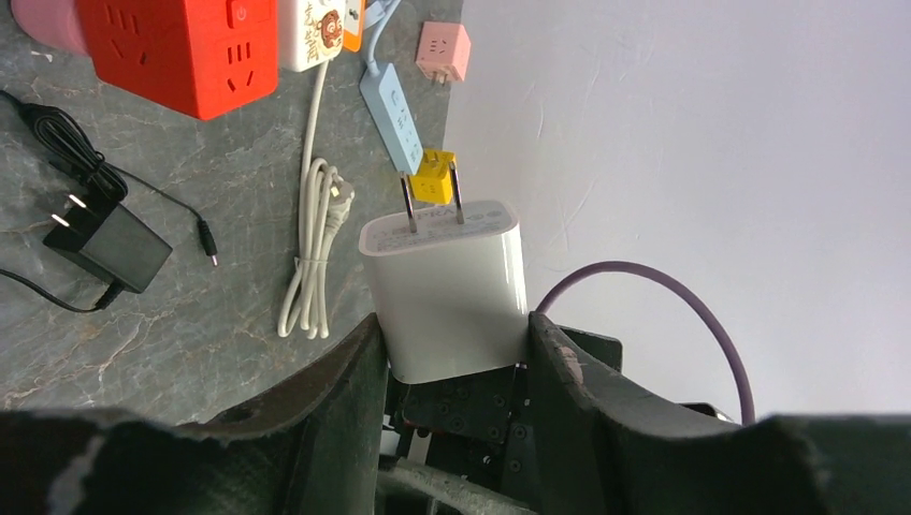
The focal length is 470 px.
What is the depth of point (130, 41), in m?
0.202
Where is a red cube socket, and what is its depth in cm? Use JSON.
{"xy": [185, 50], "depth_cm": 19.5}
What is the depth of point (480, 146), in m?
0.853
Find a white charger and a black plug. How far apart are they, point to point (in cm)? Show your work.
White charger: pixel (444, 270), depth ≈ 11.6 cm
Black plug: pixel (102, 238), depth ≈ 24.5 cm
Gap in the image plane ≈ 18.8 cm
Depth gap = 24.5 - 11.6 = 12.9 cm
Total distance = sqrt(gap in the image plane^2 + depth gap^2) = sqrt(18.8^2 + 12.9^2) = 22.8 cm
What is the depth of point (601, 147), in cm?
80.4
